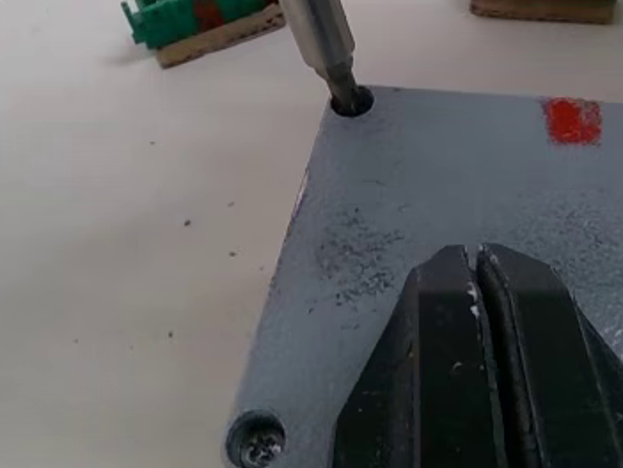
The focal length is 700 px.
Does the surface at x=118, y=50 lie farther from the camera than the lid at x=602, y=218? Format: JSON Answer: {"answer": true}
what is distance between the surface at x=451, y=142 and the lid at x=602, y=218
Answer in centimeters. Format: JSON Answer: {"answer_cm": 2.9}
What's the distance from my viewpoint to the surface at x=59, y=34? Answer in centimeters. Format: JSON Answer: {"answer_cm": 22.8}
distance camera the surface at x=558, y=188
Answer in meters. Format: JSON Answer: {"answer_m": 0.108}
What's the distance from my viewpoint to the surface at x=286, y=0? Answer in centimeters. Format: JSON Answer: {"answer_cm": 10.4}
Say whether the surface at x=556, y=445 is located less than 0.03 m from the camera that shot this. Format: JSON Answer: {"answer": false}
